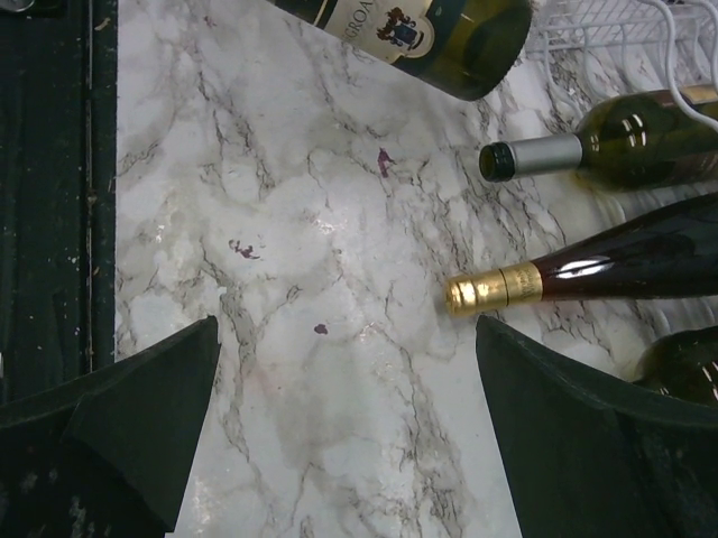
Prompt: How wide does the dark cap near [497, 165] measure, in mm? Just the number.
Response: 26

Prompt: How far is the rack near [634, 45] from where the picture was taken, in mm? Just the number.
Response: 435

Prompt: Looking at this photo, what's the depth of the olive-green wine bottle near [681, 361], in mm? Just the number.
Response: 275

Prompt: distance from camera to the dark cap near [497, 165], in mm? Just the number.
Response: 310

